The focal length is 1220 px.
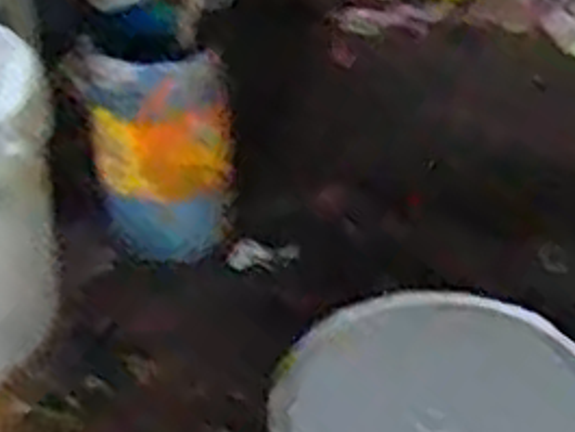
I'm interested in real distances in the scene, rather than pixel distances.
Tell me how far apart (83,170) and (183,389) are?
229 mm

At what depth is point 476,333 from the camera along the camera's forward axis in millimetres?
771

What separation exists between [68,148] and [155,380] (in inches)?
9.34

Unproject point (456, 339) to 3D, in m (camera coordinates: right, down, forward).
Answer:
(0.105, 0.076, 0.768)

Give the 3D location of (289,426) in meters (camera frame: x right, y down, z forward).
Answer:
(0.001, 0.122, 0.726)

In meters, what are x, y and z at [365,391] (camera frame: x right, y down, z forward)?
(0.047, 0.104, 0.743)

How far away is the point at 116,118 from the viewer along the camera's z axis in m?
0.79

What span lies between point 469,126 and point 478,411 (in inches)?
13.57

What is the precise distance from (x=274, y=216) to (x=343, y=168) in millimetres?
84

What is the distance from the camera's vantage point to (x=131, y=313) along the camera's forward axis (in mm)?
906

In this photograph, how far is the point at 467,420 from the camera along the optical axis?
2.407 ft

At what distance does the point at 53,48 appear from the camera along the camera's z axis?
1091 millimetres

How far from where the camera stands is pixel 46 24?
1074mm

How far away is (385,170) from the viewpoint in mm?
1011

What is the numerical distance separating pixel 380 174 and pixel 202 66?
270 millimetres

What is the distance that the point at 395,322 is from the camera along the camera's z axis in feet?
2.55

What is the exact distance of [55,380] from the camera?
32.17 inches
